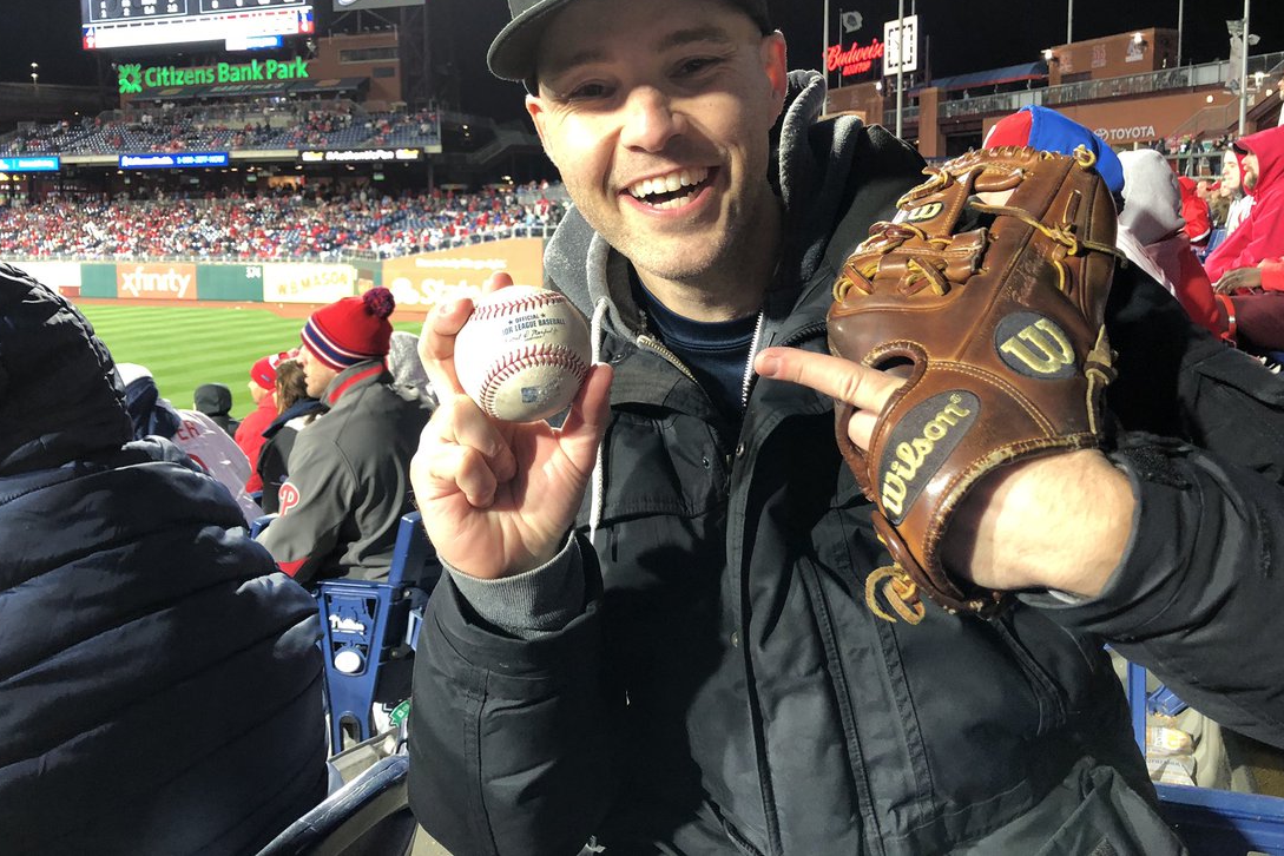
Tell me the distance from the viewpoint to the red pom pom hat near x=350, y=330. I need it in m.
1.875 m.
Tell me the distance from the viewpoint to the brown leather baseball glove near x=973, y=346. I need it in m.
0.523 m.
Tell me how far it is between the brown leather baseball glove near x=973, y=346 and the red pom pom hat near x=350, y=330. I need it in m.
1.513 m.
